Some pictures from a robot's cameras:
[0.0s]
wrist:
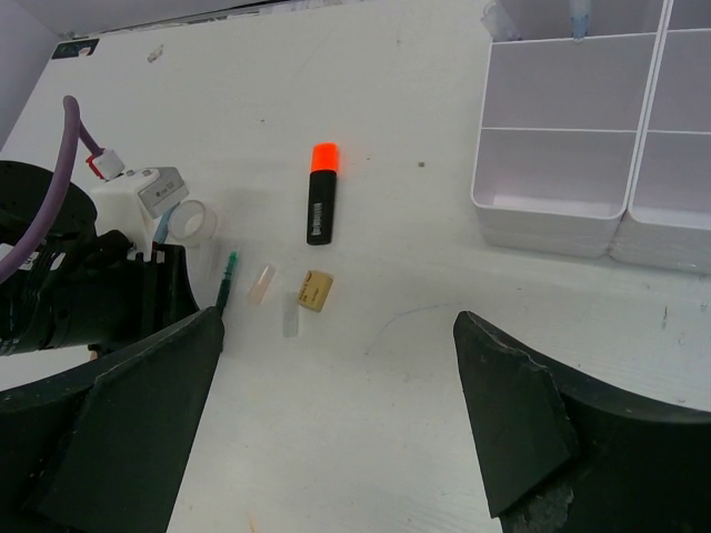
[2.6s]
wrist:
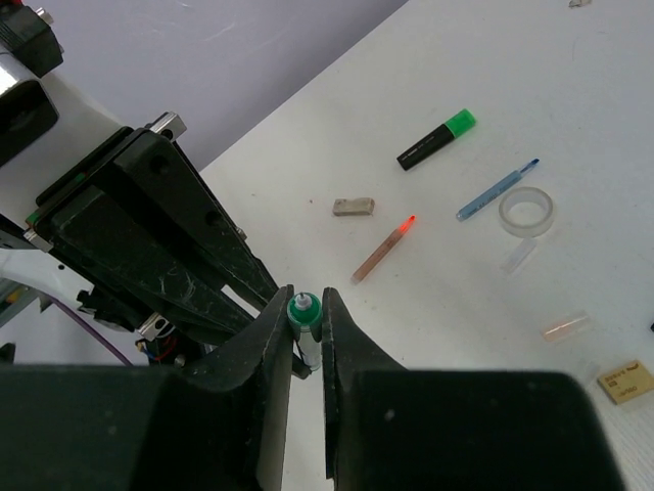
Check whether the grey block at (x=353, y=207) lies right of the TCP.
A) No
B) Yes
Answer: B) Yes
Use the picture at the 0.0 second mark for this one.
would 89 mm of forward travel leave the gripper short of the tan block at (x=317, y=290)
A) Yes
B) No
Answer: A) Yes
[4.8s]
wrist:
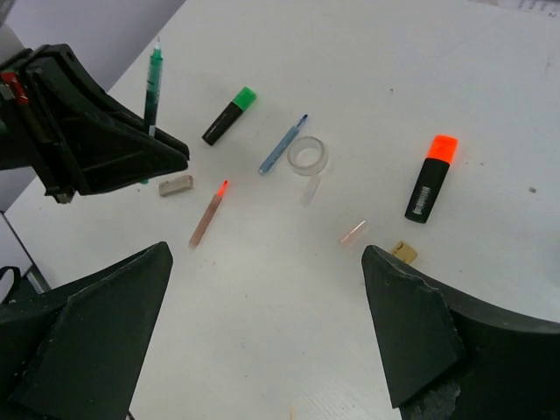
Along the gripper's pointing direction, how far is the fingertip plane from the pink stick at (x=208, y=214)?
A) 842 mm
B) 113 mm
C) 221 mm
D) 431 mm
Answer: C) 221 mm
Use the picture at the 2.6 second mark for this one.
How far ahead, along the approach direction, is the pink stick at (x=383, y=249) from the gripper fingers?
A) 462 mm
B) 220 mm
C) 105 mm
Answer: B) 220 mm
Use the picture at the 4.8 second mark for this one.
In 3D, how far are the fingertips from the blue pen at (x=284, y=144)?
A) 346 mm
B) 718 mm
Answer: A) 346 mm
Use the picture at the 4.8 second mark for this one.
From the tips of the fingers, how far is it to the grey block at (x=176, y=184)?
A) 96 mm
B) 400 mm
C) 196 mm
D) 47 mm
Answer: B) 400 mm
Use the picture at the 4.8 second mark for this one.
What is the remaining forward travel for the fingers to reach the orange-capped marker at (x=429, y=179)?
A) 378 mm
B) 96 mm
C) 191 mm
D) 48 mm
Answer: C) 191 mm
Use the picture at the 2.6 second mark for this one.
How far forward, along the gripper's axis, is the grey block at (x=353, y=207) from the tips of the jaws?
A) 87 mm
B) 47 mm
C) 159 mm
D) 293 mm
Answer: D) 293 mm
